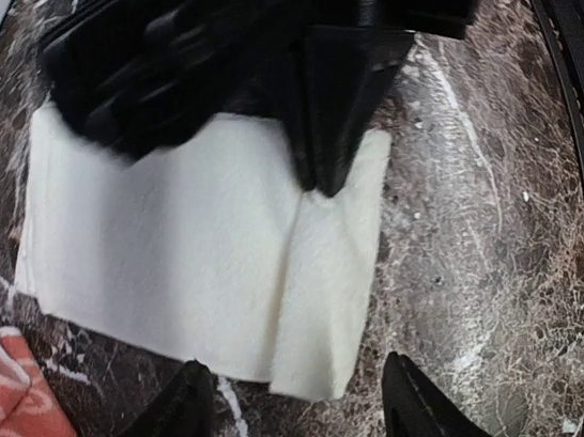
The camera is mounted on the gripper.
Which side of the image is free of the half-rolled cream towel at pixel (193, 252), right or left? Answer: right
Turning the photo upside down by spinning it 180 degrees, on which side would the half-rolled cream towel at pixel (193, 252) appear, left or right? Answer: right
